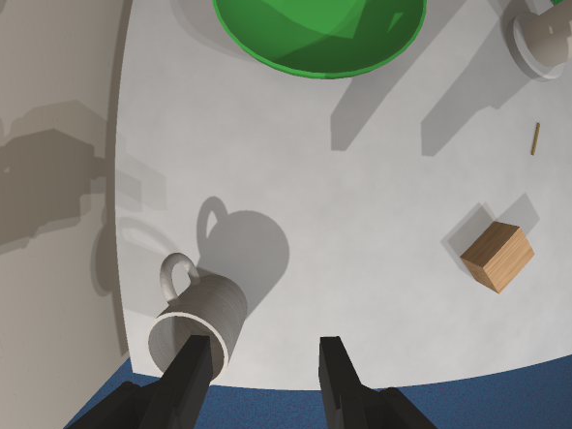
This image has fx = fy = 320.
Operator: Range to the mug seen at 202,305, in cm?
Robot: 24.0
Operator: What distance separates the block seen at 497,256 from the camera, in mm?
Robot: 261
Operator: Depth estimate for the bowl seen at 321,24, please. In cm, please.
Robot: 28.9
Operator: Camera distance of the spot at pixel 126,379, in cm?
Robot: 119.2
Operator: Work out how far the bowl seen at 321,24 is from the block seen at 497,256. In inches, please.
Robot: 11.3
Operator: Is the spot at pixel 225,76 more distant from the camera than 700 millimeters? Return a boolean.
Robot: false
